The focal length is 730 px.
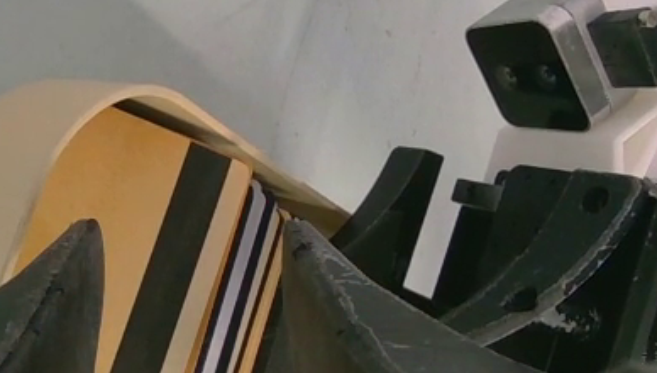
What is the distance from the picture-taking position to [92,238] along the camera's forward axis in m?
0.13

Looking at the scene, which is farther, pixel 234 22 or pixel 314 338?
pixel 234 22

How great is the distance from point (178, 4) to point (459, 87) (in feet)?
0.99

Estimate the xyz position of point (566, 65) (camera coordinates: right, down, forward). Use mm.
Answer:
(68, -36, 226)

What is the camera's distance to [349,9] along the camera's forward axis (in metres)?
0.35

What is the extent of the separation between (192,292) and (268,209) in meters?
0.05

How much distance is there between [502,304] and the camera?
0.632 ft

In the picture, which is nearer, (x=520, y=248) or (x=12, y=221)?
(x=12, y=221)

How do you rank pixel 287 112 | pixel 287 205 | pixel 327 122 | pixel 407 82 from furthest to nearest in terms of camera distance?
1. pixel 407 82
2. pixel 327 122
3. pixel 287 112
4. pixel 287 205

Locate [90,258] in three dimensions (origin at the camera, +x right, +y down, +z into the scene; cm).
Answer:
(-4.1, 1.2, 12.0)

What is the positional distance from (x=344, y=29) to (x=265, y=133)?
7.9 centimetres

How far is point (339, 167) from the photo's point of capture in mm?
364

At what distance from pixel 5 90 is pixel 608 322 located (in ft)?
0.53

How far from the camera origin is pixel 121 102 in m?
0.17

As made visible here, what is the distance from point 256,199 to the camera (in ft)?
0.72

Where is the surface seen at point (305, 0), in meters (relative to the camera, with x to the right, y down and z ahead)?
(-0.011, -0.079, 0.311)

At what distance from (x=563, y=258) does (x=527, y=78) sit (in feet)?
0.22

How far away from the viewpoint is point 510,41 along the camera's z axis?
0.23 m

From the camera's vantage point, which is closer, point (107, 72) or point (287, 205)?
point (107, 72)

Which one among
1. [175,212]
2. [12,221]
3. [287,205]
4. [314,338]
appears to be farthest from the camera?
[287,205]

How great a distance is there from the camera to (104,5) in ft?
0.68

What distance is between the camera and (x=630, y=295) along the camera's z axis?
19.3 centimetres

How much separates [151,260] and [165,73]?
78mm
